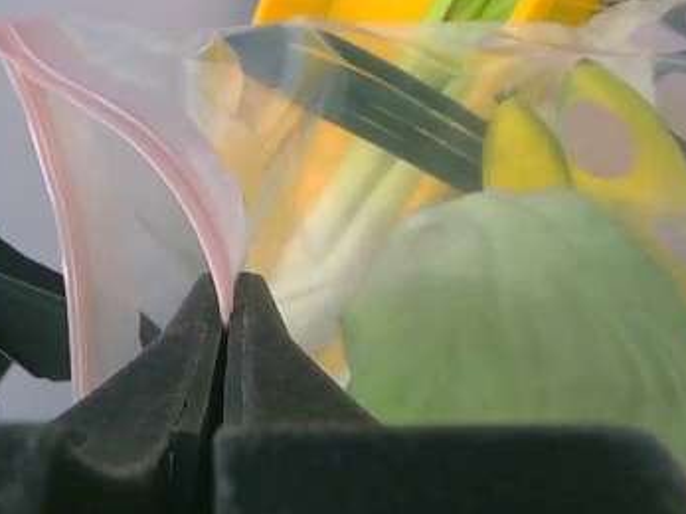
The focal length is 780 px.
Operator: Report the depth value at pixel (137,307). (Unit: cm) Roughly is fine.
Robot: 18 centimetres
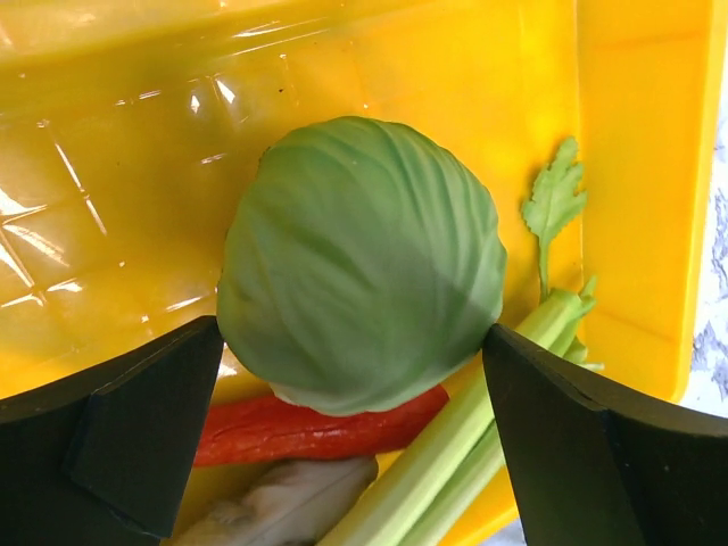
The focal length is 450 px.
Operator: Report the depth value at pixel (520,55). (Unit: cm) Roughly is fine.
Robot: 21 centimetres
